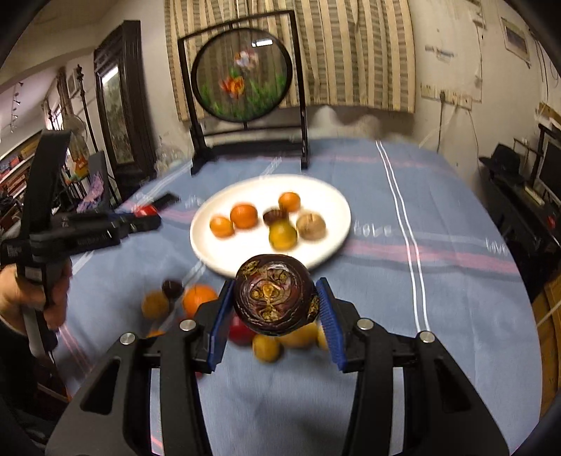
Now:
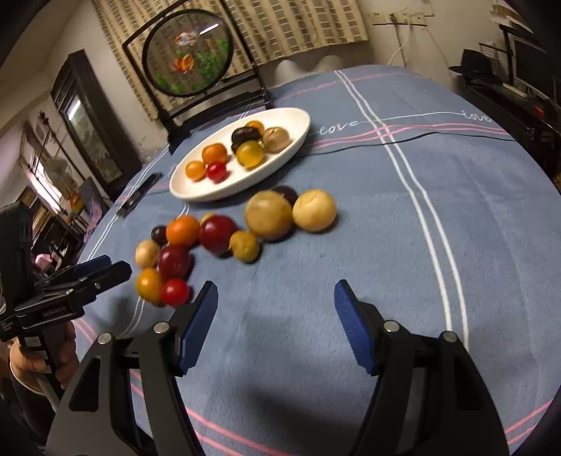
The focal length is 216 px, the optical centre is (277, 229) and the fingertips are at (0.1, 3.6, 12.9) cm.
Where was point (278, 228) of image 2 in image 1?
[302, 345]
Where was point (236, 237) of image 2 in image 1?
[260, 340]
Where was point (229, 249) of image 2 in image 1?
[251, 346]
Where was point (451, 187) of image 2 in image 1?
[451, 330]
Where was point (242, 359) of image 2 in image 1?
[252, 447]
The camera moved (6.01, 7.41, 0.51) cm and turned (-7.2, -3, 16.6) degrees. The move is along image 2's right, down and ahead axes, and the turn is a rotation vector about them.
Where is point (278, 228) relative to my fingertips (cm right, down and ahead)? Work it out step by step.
Same point in image 1: (302, 345)
Lens distortion: too large to triangulate
Estimated depth ≈ 18.8 cm
Right of the camera = (x - centre x) × depth / focal length = (278 - 277) × 18.8 / 216 = 0.1 cm
Down from the camera = (y - centre y) × depth / focal length = (228 - 229) × 18.8 / 216 = -0.1 cm
From the fingertips = (right, down, depth) - fingertips = (0.1, -0.1, 18.8) - (0.1, 3.6, 12.9) = (0.0, -3.7, 5.9) cm
If I closed now, would that point be between the fingertips? no
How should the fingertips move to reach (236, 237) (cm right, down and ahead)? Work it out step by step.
Same point in image 1: (260, 340)
Lens distortion: too large to triangulate
Estimated depth ≈ 19.2 cm
Right of the camera = (x - centre x) × depth / focal length = (236 - 277) × 19.2 / 216 = -3.6 cm
Down from the camera = (y - centre y) × depth / focal length = (237 - 229) × 19.2 / 216 = 0.7 cm
From the fingertips = (right, down, depth) - fingertips = (-3.6, 0.7, 19.2) - (0.1, 3.6, 12.9) = (-3.7, -2.9, 6.3) cm
If I closed now, would that point be between the fingertips? no
